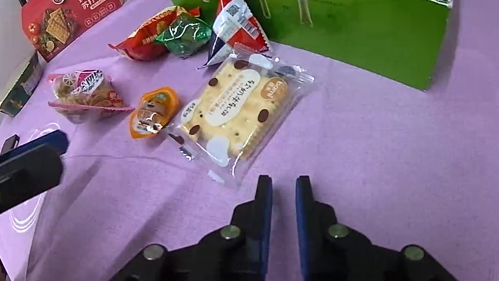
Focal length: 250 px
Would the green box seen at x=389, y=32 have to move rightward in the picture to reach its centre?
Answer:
no
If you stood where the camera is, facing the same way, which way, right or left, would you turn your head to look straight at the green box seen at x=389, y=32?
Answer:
right
